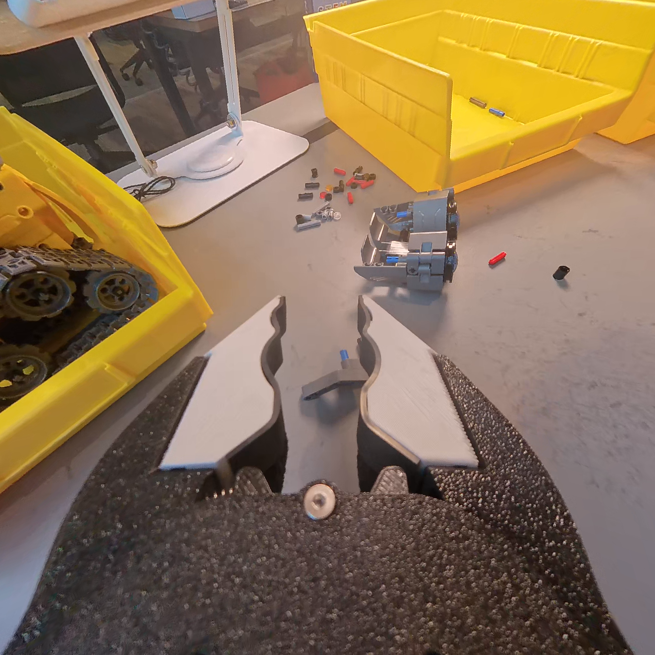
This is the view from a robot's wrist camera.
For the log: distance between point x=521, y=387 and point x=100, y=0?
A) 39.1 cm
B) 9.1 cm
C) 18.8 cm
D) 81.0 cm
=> A
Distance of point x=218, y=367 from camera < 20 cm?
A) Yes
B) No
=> A
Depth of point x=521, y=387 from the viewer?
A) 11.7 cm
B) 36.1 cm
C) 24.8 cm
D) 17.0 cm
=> D
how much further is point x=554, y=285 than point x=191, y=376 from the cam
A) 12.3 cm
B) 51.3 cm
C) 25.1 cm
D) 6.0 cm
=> A
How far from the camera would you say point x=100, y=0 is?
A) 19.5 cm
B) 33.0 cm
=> A
